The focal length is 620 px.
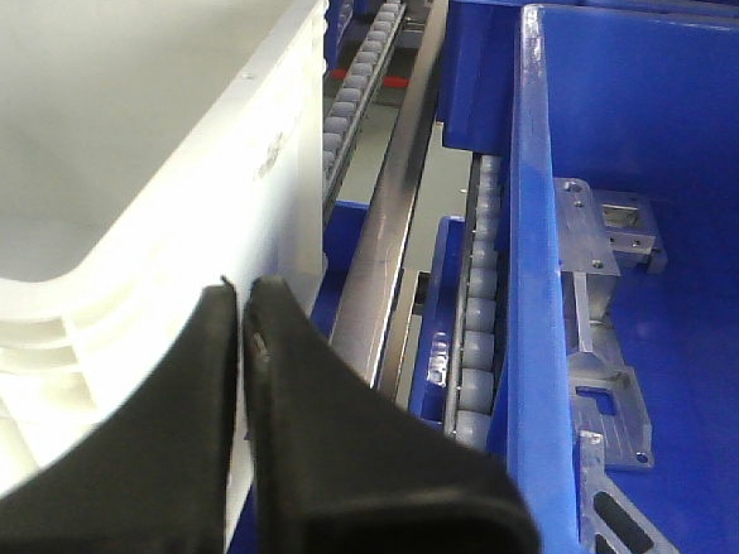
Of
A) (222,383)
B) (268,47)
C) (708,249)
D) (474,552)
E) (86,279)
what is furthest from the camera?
(708,249)

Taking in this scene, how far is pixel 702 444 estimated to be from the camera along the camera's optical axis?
38.3 cm

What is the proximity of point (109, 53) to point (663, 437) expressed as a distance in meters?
0.42

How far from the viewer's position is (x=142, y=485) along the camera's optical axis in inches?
2.41

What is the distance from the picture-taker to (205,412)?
0.253 feet

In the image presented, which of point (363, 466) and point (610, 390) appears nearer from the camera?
point (363, 466)

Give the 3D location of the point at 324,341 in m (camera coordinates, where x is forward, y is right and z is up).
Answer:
(0.095, -0.007, -0.010)

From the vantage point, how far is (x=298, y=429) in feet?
0.23

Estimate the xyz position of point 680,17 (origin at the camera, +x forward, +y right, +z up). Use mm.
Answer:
(476, 236, 198)

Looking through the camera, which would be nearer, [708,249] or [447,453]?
[447,453]

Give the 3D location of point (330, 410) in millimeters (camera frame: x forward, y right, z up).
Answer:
(75, -5, -16)

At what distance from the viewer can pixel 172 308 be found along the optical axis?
216 millimetres

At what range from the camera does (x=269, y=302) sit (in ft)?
0.35

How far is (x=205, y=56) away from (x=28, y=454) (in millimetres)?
269

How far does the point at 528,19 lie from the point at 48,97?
13.67 inches

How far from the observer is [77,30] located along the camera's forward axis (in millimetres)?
398

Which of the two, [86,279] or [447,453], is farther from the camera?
[86,279]

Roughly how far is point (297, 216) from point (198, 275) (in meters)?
0.15

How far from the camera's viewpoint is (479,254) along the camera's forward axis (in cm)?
51.6

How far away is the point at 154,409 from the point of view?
7.7cm

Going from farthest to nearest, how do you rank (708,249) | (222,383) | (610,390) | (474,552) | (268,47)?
(708,249), (610,390), (268,47), (222,383), (474,552)

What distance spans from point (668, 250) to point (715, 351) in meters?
0.11
